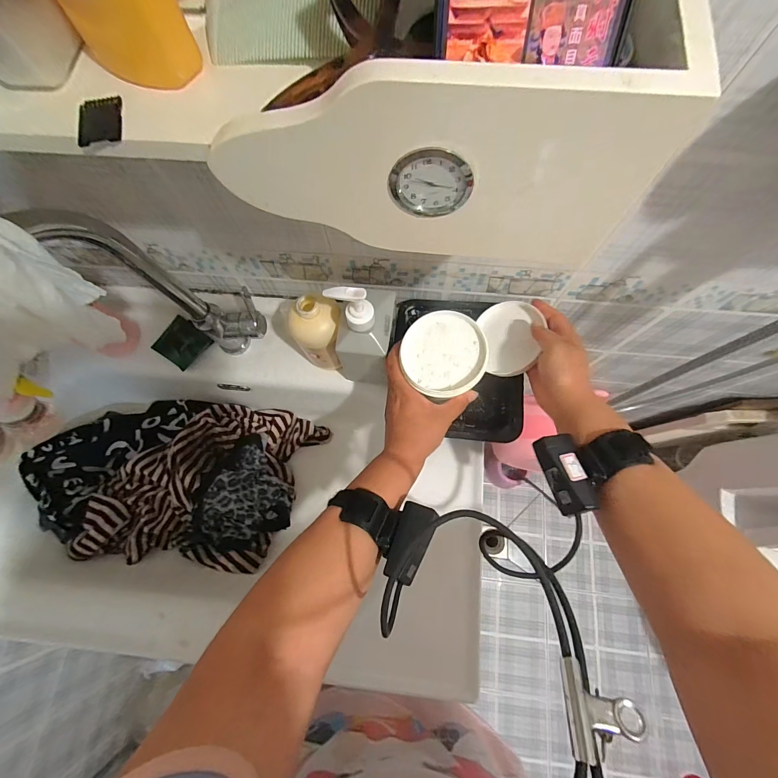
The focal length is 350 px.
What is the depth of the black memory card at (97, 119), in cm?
19.8
